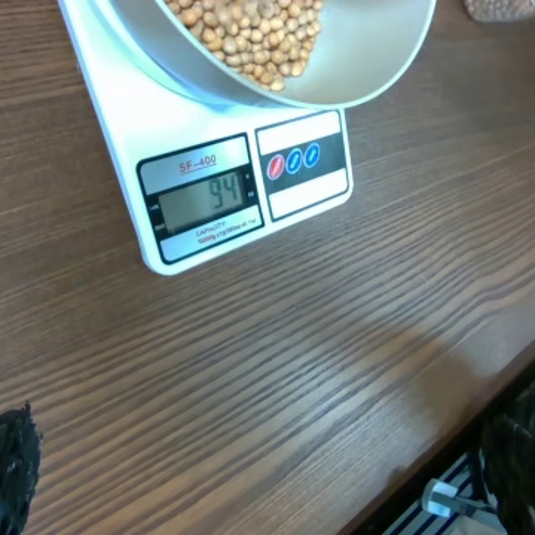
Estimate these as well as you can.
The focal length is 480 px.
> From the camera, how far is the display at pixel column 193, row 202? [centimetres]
about 25.5 centimetres
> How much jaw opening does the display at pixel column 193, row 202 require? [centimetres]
about 2.1 centimetres
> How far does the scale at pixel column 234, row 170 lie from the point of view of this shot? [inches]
about 10.5 inches
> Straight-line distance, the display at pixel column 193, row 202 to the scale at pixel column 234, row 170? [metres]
about 0.030 metres
